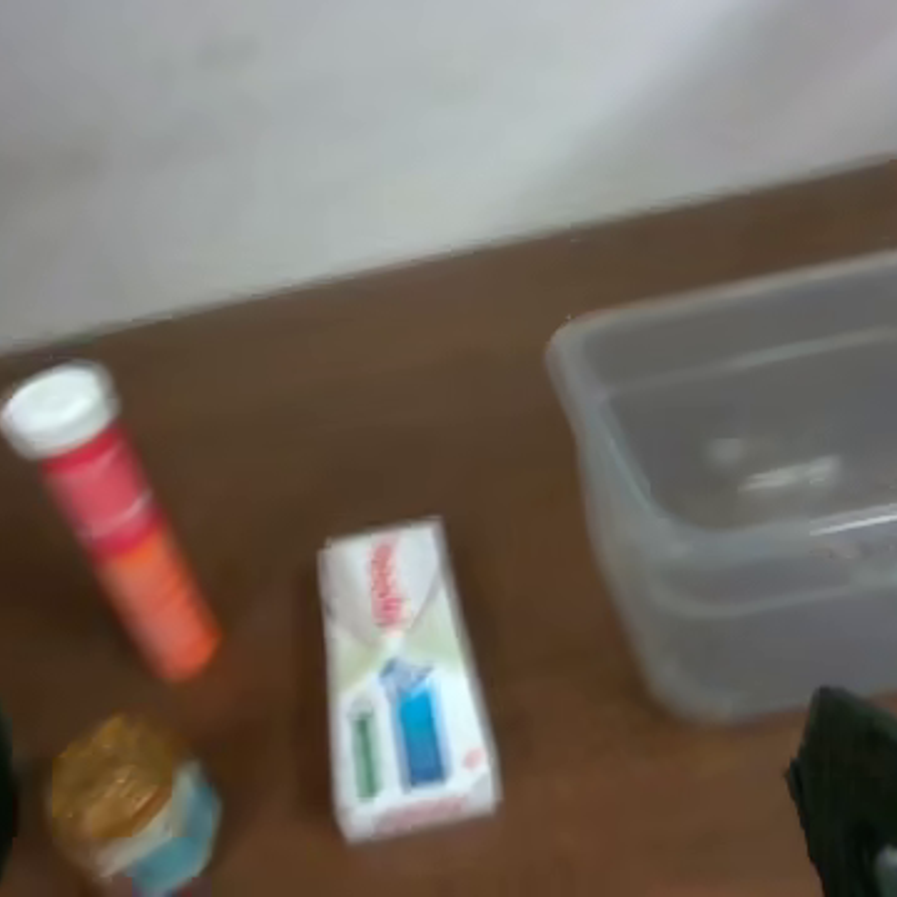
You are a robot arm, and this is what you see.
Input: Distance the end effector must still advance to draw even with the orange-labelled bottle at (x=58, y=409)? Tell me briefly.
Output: Around 16.5cm forward.
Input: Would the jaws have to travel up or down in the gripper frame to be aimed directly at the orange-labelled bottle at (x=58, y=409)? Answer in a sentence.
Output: It's down.
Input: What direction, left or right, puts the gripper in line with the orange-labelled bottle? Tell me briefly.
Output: My answer: left.
